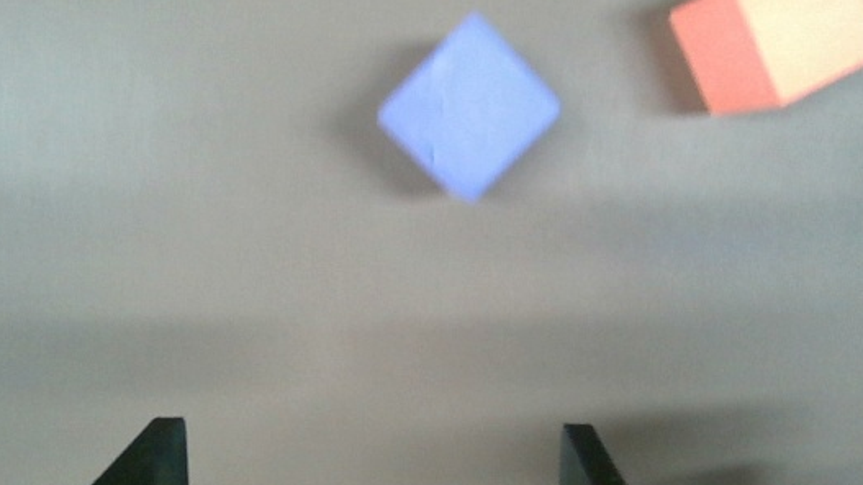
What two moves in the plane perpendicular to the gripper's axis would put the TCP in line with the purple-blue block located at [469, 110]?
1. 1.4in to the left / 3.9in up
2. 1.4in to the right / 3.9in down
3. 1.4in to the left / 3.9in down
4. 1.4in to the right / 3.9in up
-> 4
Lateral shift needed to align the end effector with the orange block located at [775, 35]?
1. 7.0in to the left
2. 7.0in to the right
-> 2
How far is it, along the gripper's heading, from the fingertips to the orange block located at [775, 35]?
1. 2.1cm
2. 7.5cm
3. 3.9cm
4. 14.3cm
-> 4
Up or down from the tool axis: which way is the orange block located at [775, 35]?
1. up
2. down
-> 1
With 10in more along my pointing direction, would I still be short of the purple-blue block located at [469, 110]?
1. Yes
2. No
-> 2
